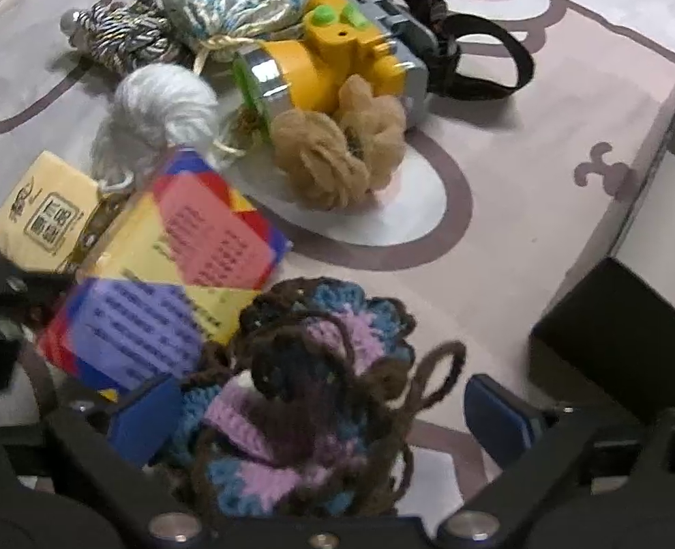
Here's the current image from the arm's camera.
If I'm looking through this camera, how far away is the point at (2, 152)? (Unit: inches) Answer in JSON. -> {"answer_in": 9.8}
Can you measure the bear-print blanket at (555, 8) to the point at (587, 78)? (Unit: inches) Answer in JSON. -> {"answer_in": 2.6}
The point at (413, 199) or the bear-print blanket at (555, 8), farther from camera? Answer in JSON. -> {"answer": "bear-print blanket at (555, 8)"}
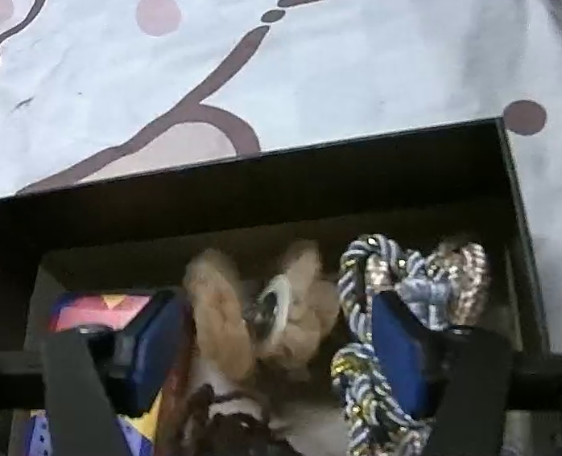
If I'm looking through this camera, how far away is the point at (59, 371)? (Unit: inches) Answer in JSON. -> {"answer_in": 3.2}
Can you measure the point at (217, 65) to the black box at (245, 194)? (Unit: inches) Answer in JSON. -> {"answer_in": 5.0}
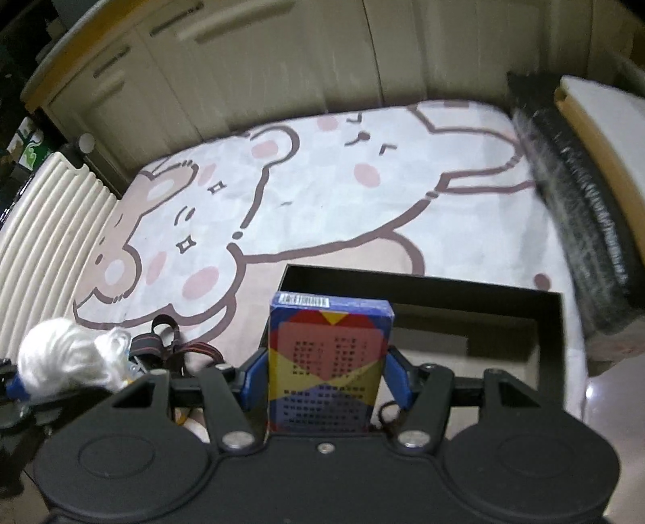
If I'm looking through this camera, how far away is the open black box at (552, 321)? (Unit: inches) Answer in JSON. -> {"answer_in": 6.3}
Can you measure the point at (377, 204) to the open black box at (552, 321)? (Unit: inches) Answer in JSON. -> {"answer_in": 8.4}
